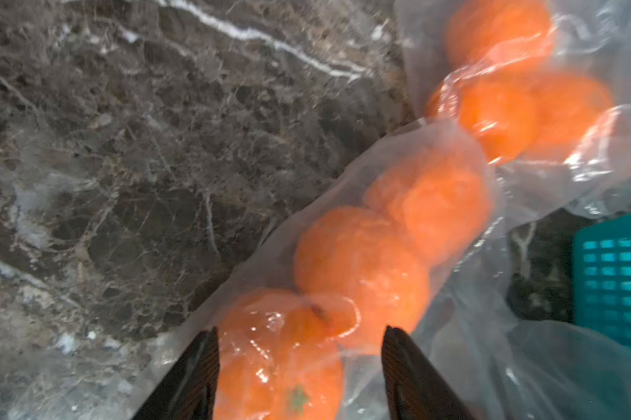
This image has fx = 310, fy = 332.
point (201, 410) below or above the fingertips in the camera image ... below
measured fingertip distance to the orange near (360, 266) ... 0.061 m
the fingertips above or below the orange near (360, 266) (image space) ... below
